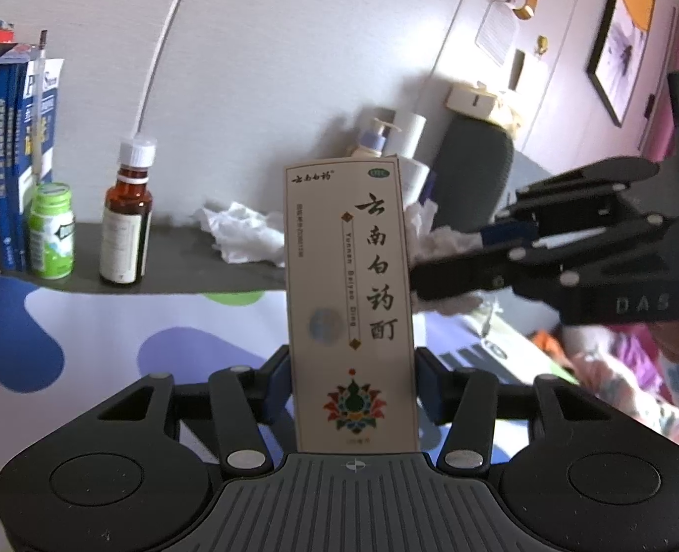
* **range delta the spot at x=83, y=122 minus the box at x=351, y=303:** 15 cm.
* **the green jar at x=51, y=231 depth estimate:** 24 cm.
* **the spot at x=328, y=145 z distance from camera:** 50 cm.
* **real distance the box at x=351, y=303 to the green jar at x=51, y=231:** 27 cm.
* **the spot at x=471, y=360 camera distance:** 40 cm.
